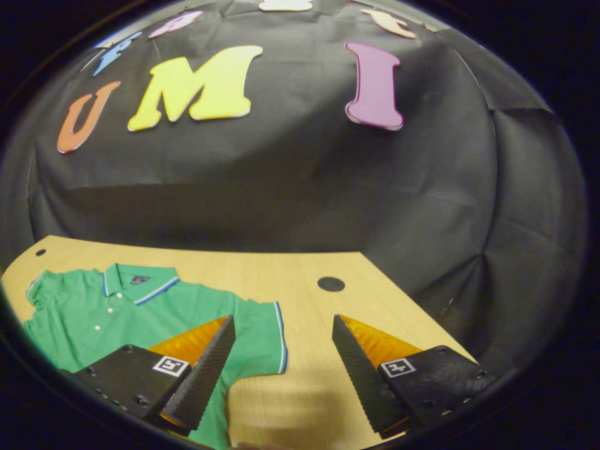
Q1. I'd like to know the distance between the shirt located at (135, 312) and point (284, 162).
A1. Just about 0.422 metres.

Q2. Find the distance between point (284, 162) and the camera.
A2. It's about 0.402 metres away.

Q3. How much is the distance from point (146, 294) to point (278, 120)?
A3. I get 0.451 metres.

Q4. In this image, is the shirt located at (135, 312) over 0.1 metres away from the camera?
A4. Yes

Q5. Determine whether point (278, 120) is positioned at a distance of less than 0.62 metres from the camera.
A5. Yes

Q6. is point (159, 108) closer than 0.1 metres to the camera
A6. No

